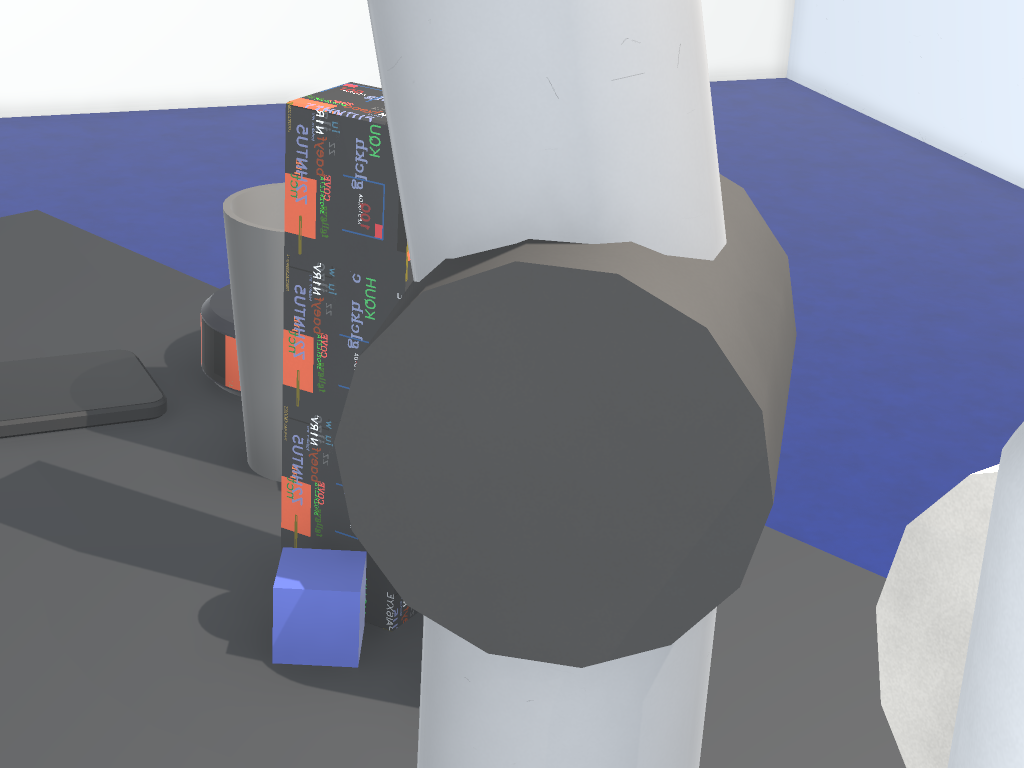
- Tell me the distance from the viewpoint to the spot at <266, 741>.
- about 0.62 metres
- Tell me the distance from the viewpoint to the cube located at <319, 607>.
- about 0.66 metres
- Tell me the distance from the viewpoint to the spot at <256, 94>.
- about 4.08 metres
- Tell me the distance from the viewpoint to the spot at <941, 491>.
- about 2.50 metres
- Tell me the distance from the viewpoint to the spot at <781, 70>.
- about 4.59 metres
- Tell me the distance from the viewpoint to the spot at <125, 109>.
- about 3.98 metres
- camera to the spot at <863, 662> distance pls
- about 0.69 metres
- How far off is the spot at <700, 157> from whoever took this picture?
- about 0.40 metres
